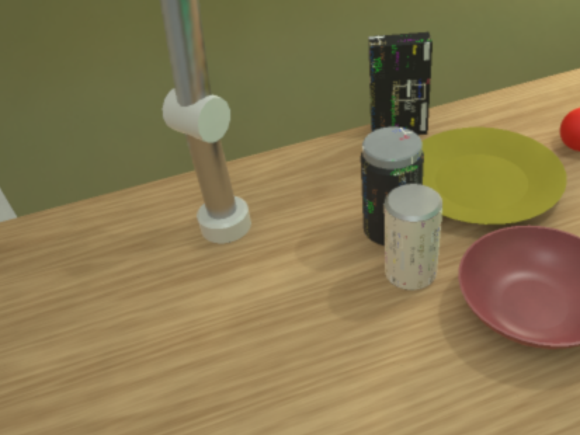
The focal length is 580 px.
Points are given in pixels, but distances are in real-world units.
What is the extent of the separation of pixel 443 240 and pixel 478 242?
3.07 inches

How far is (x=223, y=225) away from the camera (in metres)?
0.802

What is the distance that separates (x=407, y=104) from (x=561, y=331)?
1.455 ft

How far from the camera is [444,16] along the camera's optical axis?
4.008 ft

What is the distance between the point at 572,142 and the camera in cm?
86.6

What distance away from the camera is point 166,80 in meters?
1.134

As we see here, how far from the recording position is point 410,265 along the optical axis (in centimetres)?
68.5

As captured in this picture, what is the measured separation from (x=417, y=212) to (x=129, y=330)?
14.85 inches

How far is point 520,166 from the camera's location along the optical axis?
0.870 m

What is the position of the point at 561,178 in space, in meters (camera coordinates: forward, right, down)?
(0.814, 0.386, -0.055)

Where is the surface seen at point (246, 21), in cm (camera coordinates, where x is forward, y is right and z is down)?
(111.0, -7.9, -36.1)

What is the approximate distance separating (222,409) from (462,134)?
1.881ft

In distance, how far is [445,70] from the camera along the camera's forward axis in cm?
130.5

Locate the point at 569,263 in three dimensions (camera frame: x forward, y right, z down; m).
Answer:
(0.695, 0.343, 0.056)

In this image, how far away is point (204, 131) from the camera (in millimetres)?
704

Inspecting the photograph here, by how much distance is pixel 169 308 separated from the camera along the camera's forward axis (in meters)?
0.745

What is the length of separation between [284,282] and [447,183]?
0.297 m
